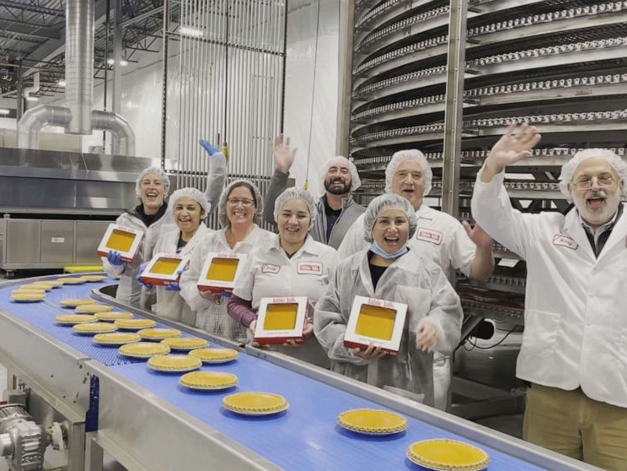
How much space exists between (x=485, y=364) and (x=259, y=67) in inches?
139

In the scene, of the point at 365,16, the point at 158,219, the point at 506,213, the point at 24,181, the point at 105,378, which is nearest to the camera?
the point at 105,378

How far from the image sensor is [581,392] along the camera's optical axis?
190 centimetres

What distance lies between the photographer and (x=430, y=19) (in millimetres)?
3309

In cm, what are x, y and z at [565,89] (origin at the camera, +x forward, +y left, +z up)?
(275, -110, 64)

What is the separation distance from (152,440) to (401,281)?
956mm

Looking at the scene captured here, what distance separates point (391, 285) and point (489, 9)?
1681 millimetres

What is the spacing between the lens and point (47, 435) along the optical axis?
6.47 ft

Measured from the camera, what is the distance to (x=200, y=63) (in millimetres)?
6208

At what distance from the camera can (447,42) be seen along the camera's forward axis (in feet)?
10.4

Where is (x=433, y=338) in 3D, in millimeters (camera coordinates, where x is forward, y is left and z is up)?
(1903, -366, -314)

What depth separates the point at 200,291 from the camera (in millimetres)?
2587

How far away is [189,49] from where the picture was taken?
6.06 metres

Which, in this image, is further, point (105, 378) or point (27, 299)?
point (27, 299)

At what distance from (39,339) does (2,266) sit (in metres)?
6.83

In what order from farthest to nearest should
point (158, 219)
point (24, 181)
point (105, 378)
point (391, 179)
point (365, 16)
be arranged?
point (24, 181) > point (365, 16) > point (158, 219) > point (391, 179) > point (105, 378)

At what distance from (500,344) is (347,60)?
3.46 m

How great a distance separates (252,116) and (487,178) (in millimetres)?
4397

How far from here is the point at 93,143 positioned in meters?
18.6

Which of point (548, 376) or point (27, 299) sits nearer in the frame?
point (548, 376)

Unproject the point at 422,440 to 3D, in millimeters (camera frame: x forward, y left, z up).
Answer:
(1331, -232, -435)

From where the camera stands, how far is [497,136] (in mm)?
3105
